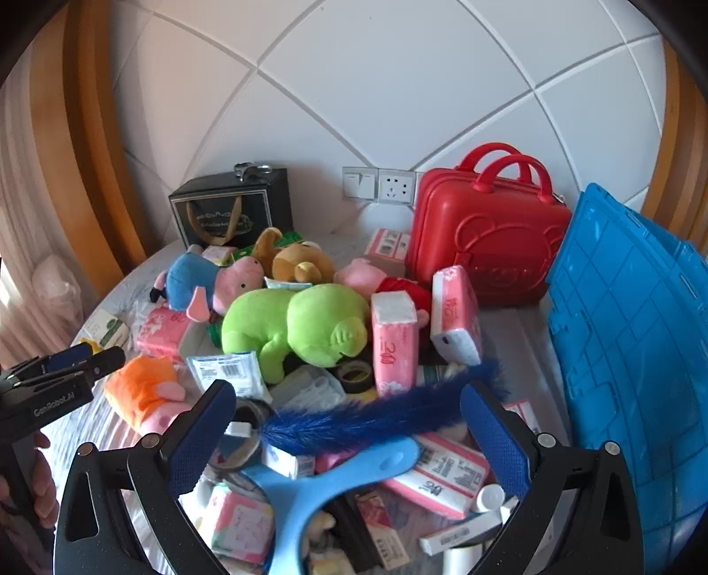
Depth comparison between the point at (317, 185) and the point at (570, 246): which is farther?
The point at (317, 185).
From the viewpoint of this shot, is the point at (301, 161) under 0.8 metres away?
Yes.
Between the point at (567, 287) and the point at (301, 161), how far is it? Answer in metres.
0.575 metres.
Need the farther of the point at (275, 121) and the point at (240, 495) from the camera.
The point at (275, 121).
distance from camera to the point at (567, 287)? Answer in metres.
0.315 metres.
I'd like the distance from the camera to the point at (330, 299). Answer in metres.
0.318 metres.
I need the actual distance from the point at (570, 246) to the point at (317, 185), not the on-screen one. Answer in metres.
0.529 metres.
